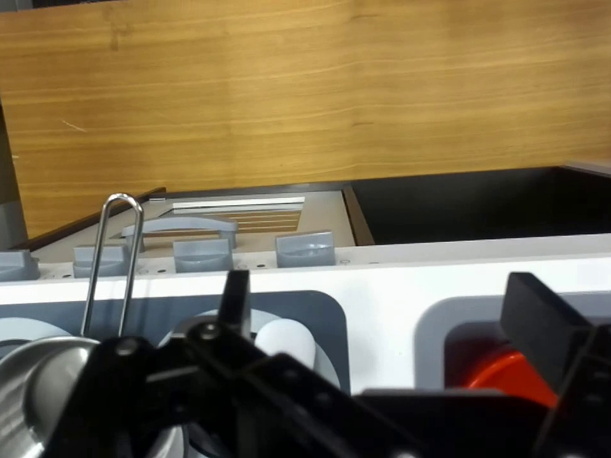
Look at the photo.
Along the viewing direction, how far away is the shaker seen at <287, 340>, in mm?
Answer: ~254 mm
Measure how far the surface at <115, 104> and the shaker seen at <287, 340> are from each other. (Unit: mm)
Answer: ~617 mm
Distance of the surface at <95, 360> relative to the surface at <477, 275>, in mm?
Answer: ~194 mm
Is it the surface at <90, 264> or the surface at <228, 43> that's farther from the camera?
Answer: The surface at <228, 43>
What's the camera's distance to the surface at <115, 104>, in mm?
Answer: ~732 mm
